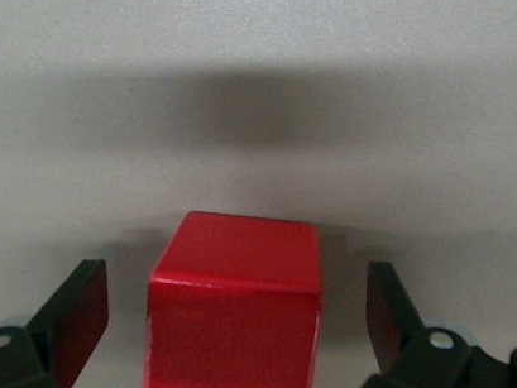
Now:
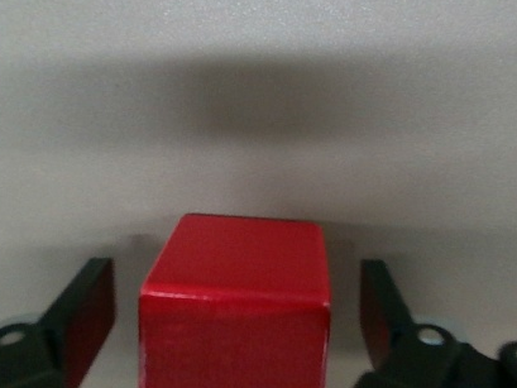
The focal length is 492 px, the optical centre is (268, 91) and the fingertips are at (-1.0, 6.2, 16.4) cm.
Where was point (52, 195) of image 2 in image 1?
[64, 190]
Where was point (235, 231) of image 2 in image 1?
[236, 229]
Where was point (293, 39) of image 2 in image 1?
[296, 53]
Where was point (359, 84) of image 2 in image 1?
[355, 97]
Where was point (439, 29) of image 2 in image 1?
[430, 49]
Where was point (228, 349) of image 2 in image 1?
[228, 333]
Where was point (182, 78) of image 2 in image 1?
[192, 86]
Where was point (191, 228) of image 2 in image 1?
[195, 224]
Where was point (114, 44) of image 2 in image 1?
[130, 52]
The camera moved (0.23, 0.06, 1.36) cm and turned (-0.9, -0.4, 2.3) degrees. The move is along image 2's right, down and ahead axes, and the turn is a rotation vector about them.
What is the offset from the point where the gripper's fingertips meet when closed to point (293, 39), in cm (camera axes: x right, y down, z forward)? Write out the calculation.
Same point in image 1: (296, 53)
Lens distortion: small
With the camera's turn undone = (296, 53) rotated by (0.9, 0.4, -2.3) degrees = (298, 44)
Parallax in x = 298 - 293 = 5 px, too small to triangulate
Depth: about 16.0 cm
Right of the camera = (x - centre x) * depth / focal length = (293 - 268) * 16.0 / 492 = 0.8 cm
Down from the camera = (y - centre y) * depth / focal length = (39 - 91) * 16.0 / 492 = -1.7 cm
Offset = (right, down, depth) - fingertips = (0.8, -1.7, 16.0) - (-1.0, 6.2, 16.4) = (1.8, -7.9, -0.4) cm
Would closing now pinch that exact spot? no
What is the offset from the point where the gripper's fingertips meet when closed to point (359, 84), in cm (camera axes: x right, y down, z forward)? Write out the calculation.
Same point in image 1: (355, 97)
Lens distortion: small
With the camera's turn undone = (355, 97) rotated by (0.9, 0.4, -2.3) degrees = (359, 86)
Parallax in y = 86 - 84 = 2 px, too small to triangulate
Depth: about 16.2 cm
Right of the camera = (x - centre x) * depth / focal length = (359 - 268) * 16.2 / 492 = 3.0 cm
Down from the camera = (y - centre y) * depth / focal length = (84 - 91) * 16.2 / 492 = -0.2 cm
Offset = (right, down, depth) - fingertips = (3.0, -0.2, 16.2) - (-1.0, 6.2, 16.4) = (4.0, -6.4, -0.2) cm
Would closing now pinch that exact spot? no
